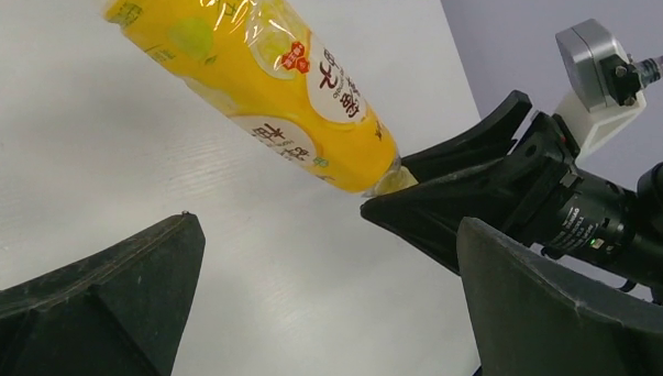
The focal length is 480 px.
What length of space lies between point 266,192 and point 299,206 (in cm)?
4.1

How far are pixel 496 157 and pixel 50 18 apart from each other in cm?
34.3

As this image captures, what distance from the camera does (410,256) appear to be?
0.587 meters

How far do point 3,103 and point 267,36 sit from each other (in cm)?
22.2

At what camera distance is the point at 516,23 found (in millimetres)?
715

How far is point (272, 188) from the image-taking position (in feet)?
1.528

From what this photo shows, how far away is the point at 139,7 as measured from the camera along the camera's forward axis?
19.8 centimetres

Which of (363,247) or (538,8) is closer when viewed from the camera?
(363,247)

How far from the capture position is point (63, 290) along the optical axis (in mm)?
87

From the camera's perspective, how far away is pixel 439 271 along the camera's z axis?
621mm

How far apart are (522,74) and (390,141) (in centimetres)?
53.3

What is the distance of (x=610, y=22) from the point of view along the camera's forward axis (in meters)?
0.628

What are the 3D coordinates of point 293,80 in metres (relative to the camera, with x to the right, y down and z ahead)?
(-0.019, -0.053, 0.233)

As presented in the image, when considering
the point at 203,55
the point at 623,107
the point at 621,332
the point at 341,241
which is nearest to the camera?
the point at 621,332

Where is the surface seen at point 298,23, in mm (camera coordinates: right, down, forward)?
(-16, -81, 233)

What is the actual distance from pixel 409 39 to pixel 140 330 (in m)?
0.641

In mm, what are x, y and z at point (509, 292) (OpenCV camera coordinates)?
(38, 22, 101)

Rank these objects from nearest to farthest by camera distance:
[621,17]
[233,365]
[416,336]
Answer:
[233,365]
[416,336]
[621,17]

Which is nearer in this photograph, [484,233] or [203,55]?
[484,233]

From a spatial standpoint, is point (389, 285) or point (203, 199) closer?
point (203, 199)

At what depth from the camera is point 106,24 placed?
1.261ft

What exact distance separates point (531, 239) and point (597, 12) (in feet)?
1.664

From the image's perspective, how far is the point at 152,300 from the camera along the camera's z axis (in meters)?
0.114
